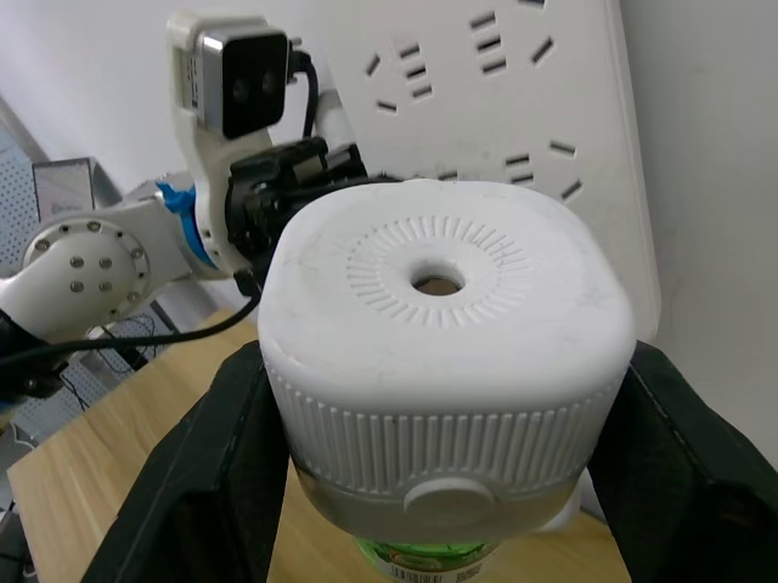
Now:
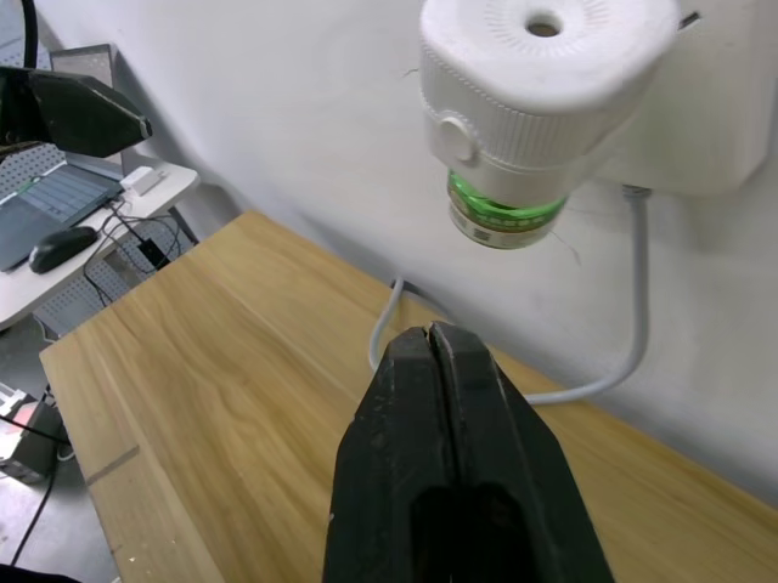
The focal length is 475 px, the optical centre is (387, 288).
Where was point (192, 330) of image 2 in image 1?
hidden
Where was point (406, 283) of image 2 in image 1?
hidden
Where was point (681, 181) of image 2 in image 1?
hidden
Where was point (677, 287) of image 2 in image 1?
hidden
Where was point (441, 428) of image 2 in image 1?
on the gripper
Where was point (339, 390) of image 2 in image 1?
hidden
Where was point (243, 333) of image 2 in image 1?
hidden
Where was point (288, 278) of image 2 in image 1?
hidden
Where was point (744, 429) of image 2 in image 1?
hidden
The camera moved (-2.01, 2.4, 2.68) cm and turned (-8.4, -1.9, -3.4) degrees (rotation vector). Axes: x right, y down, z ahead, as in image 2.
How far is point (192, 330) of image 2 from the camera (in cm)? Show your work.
In image 1: hidden, so can't triangulate
Depth ~ 46.6 cm
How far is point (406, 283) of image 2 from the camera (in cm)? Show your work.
In image 1: hidden, so can't triangulate
Depth ~ 47.8 cm
